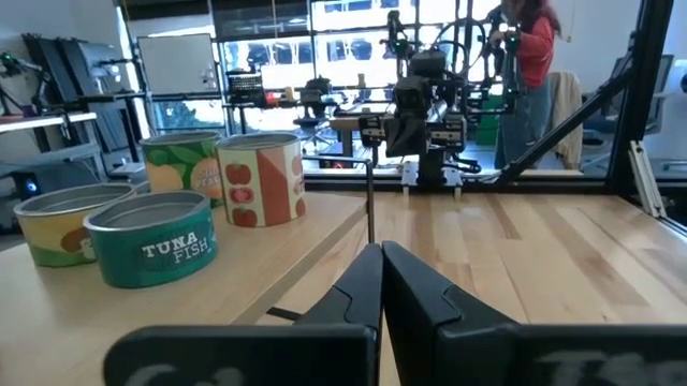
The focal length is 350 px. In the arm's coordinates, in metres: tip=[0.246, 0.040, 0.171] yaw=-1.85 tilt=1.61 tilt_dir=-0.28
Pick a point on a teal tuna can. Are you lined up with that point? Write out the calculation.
Teal tuna can: at (151, 241)
Spot straight below the gripper: below the picture
Gap right in the picture ≈ -0.109 m
Gap up in the picture ≈ 0.058 m
Picture right, in the arm's axes = (cos(yaw), sin(yaw)) = (cos(-1.85), sin(-1.85)) = (-0.276, -0.961)
Picture up, in the arm's axes = (-sin(yaw), cos(yaw)) = (0.961, -0.276)
Move = gap right · picture right + gap up · picture up = -0.109 · (-0.276, -0.961) + 0.058 · (0.961, -0.276) = (0.086, 0.089) m
New position = tip + move = (0.246, 0.040) + (0.086, 0.089) = (0.332, 0.129) m
Length of the move = √(0.086² + 0.089²) = 0.124 m
Lined up (within 0.02 m)? 0.124 ≥ 0.02, so no
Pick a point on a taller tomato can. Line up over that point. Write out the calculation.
Taller tomato can: at (260, 178)
Spot straight below the gripper: below the picture
Gap right in the picture ≈ -0.070 m
Gap up in the picture ≈ 0.129 m
Picture right, in the arm's axes = (cos(yaw), sin(yaw)) = (cos(-1.85), sin(-1.85)) = (-0.276, -0.961)
Picture up, in the arm's axes = (-sin(yaw), cos(yaw)) = (0.961, -0.276)
Move = gap right · picture right + gap up · picture up = -0.070 · (-0.276, -0.961) + 0.129 · (0.961, -0.276) = (0.143, 0.032) m
New position = tip + move = (0.246, 0.040) + (0.143, 0.032) = (0.389, 0.072) m
Length of the move = √(0.143² + 0.032²) = 0.147 m
Lined up before the move (within 0.02 m)? 0.147 ≥ 0.02, so no
